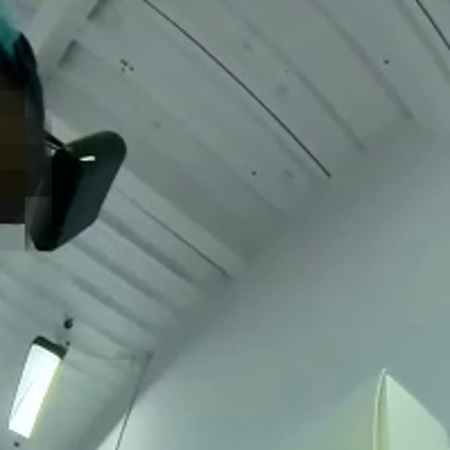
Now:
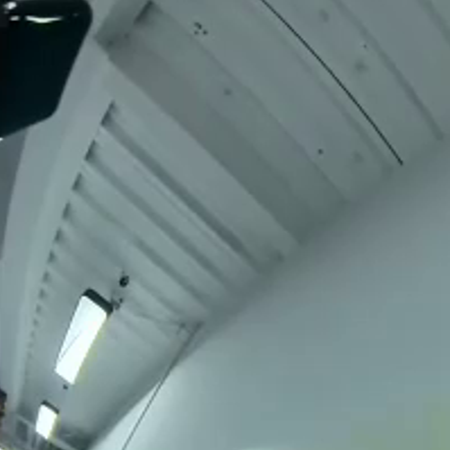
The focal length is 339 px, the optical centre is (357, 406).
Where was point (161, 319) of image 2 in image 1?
[111, 356]
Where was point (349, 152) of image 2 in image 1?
[280, 171]
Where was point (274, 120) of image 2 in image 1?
[206, 149]
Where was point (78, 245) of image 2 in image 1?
[16, 294]
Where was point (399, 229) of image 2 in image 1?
[348, 241]
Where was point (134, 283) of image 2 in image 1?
[79, 324]
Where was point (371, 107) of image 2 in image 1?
[297, 127]
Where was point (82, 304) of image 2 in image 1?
[33, 352]
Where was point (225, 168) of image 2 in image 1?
[165, 200]
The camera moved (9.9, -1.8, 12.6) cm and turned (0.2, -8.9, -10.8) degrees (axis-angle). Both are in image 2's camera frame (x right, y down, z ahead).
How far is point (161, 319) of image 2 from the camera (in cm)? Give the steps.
In image 1: (111, 356)
Lens distortion: too large to triangulate
Depth ≈ 211.8 cm
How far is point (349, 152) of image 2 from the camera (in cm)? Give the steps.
In image 1: (280, 171)
Lens distortion: too large to triangulate
Depth ≈ 121.1 cm
